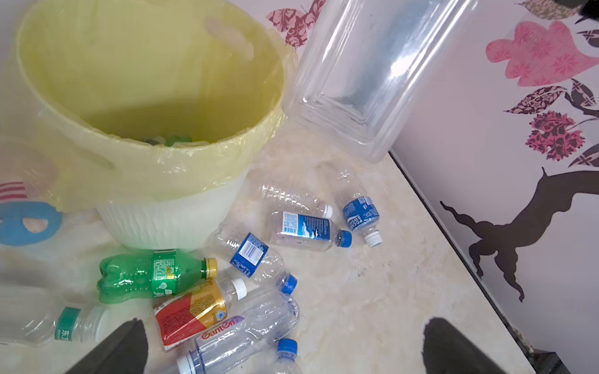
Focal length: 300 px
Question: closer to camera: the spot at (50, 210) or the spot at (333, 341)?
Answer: The spot at (50, 210)

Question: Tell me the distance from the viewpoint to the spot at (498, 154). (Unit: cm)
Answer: 65.9 cm

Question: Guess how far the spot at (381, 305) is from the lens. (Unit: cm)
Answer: 58.1 cm

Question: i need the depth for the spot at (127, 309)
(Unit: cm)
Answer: 42.8 cm

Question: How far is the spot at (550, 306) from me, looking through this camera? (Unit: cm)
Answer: 65.0 cm

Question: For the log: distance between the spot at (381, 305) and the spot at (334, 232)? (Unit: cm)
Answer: 15.6 cm

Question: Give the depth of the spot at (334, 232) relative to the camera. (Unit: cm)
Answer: 57.0 cm

